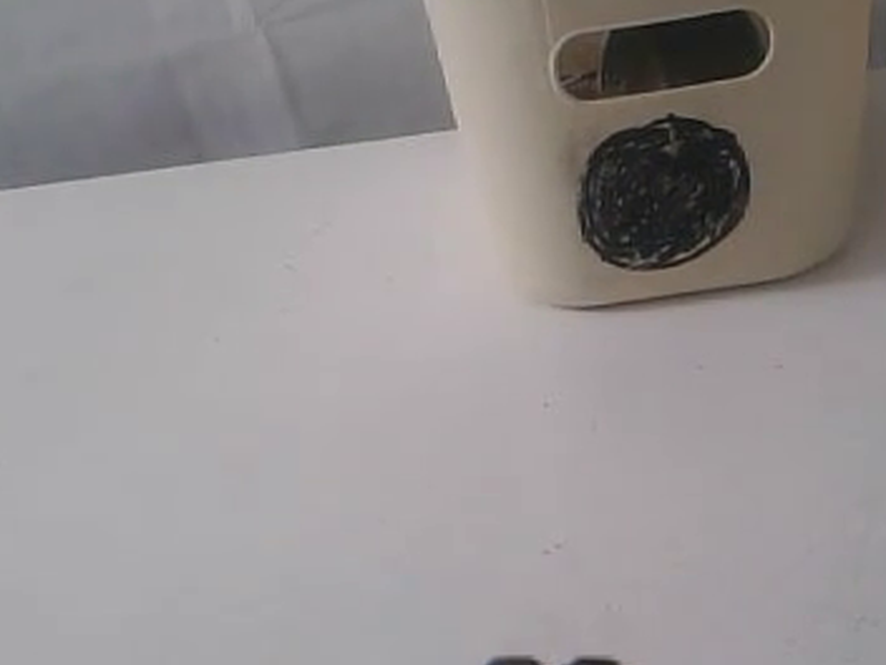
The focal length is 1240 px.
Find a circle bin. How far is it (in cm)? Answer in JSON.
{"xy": [695, 164], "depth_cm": 46.6}
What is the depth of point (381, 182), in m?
0.66
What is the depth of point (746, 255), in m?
0.49
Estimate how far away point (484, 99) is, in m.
0.46
